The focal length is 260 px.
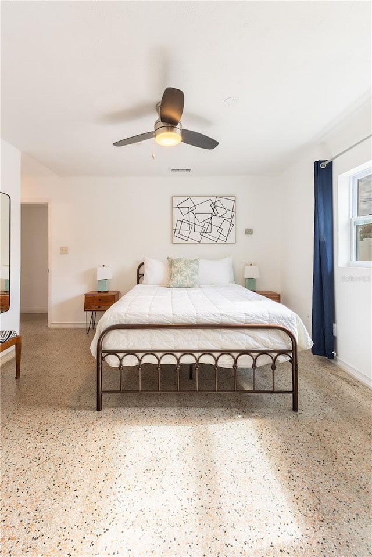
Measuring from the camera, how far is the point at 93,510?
3.80 feet

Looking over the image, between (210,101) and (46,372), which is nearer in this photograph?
(210,101)

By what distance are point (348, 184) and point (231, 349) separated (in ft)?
7.13

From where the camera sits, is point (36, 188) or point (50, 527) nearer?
point (50, 527)

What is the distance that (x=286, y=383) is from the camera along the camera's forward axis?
2.39 metres

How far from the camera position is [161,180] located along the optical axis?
4.25 meters

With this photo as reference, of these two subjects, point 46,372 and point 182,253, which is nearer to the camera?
point 46,372

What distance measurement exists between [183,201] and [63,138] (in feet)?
6.33

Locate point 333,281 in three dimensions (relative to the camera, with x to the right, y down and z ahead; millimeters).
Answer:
(1603, 35, 2814)

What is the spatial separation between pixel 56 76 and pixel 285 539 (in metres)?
2.93

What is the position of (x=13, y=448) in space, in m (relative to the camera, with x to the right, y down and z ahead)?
(-1.03, 1.02, 1.55)

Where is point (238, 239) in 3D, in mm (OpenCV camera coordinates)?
(864, -651, 4312)

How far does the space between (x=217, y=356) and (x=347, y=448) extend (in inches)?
36.8

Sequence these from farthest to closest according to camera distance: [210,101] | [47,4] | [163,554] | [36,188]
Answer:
[36,188], [210,101], [47,4], [163,554]

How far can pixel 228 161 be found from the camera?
11.7ft

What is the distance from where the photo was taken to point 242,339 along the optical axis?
194 centimetres

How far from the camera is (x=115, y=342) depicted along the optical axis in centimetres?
192

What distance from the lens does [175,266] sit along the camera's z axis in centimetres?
371

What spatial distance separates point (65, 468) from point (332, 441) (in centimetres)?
156

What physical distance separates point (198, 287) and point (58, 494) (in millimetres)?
2643

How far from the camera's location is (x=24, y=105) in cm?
221

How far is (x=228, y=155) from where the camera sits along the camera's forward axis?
337cm

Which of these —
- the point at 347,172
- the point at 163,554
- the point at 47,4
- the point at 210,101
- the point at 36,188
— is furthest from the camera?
the point at 36,188
